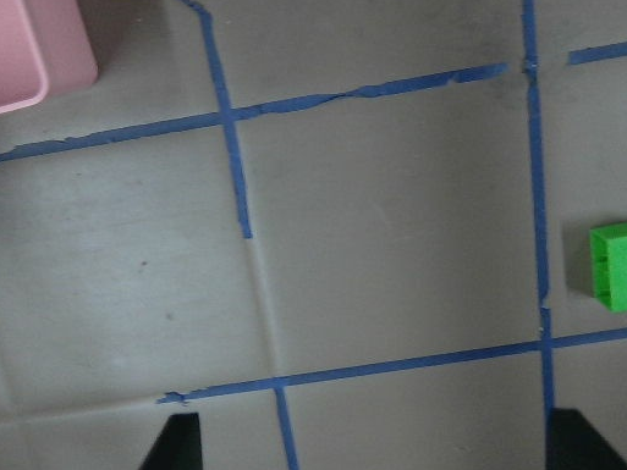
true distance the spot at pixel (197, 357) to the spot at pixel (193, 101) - 223 mm
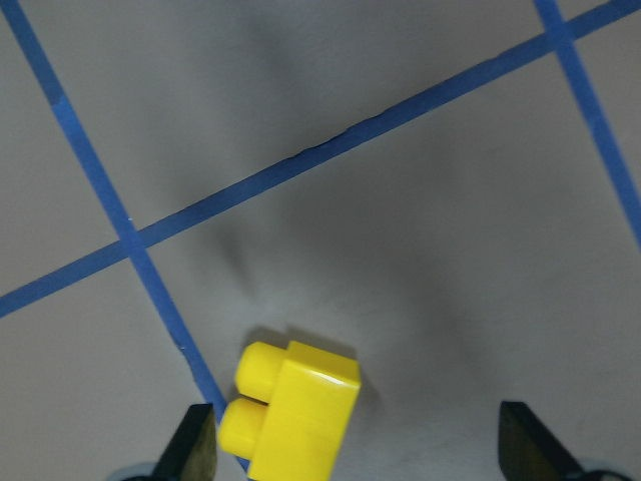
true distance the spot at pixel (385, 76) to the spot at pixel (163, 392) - 199 mm
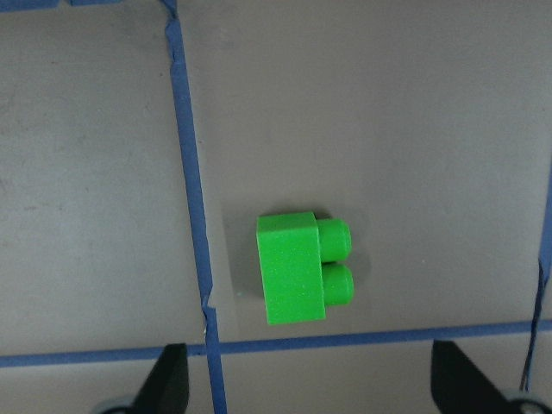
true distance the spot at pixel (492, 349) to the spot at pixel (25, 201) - 349 mm
